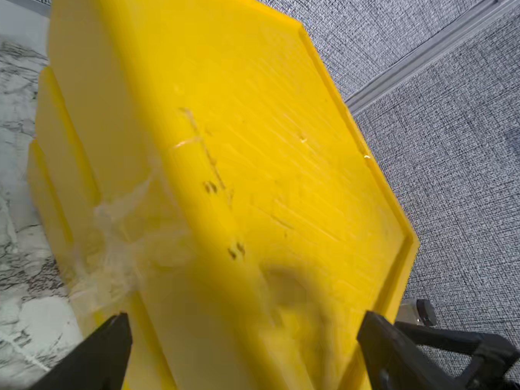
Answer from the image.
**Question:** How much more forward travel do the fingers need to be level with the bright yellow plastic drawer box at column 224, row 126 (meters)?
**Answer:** about 0.039m

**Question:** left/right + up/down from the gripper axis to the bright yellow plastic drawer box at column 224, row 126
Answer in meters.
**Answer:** left by 0.007m; up by 0.060m

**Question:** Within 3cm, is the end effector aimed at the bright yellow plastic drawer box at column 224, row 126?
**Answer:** no

